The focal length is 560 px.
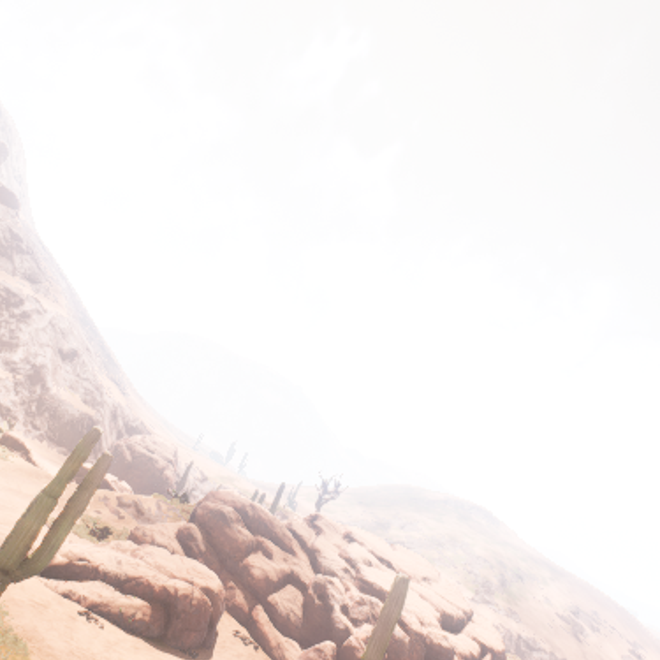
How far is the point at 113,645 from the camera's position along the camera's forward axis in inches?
483

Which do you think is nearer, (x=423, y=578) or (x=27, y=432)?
(x=423, y=578)

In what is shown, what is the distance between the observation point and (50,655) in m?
10.1

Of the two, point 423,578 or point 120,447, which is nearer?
point 423,578

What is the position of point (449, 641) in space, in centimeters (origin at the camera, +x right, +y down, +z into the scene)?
(368, 978, 2013)

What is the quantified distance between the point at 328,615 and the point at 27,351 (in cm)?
3428

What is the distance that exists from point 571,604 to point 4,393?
64.8 meters

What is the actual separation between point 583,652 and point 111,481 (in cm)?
5302

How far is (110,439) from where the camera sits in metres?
51.1

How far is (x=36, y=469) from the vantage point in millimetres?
24161

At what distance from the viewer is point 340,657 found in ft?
58.7

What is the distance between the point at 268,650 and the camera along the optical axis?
691 inches

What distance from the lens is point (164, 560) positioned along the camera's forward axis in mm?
16218

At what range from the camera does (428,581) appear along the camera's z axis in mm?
24195

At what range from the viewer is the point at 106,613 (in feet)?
43.9

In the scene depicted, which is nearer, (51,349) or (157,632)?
(157,632)

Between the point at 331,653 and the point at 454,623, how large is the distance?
5.86 metres

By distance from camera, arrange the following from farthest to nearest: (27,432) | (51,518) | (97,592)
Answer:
(27,432)
(51,518)
(97,592)

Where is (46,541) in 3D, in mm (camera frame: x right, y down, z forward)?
(-4382, 3175, 8756)

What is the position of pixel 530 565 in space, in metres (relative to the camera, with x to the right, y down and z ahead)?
(24.10, 28.19, 76.87)

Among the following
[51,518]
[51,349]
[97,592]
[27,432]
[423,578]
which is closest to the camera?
[97,592]

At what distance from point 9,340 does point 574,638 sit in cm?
6228

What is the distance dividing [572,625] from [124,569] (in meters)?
65.3
